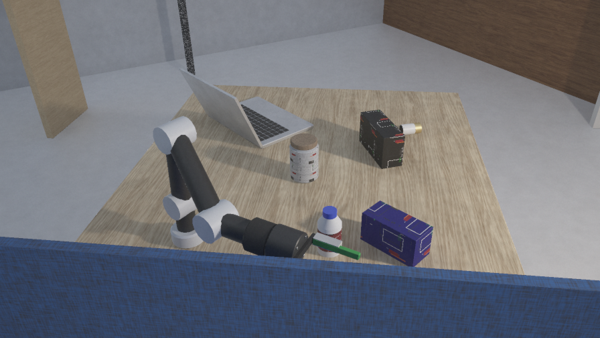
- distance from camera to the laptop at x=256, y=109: 1.7 meters
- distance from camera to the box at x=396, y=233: 1.0 meters
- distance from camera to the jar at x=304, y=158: 1.3 meters
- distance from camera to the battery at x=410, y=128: 1.5 meters
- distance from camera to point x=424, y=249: 1.0 meters
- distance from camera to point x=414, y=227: 1.0 meters
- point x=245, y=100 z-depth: 1.8 meters
